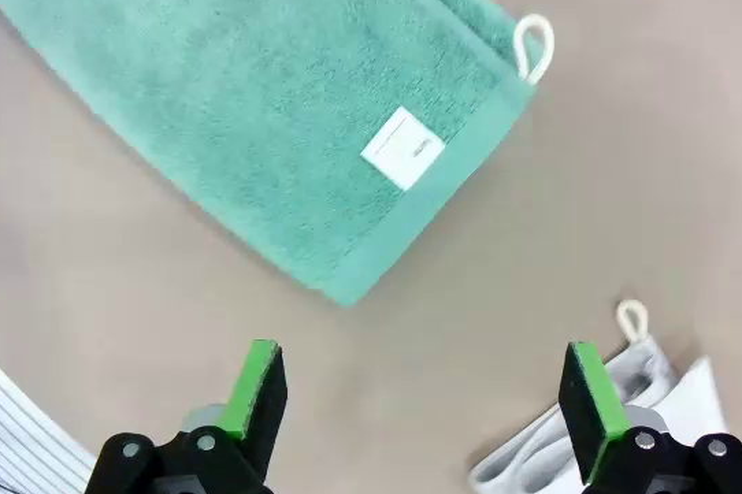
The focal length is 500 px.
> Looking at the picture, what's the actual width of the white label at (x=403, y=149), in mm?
I'd put it at 31 mm.
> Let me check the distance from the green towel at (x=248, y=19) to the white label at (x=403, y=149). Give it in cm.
Around 10.5 cm.
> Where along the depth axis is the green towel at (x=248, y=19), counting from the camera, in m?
That's 0.225 m.
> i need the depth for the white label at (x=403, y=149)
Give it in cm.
Roughly 25.6 cm from the viewpoint.
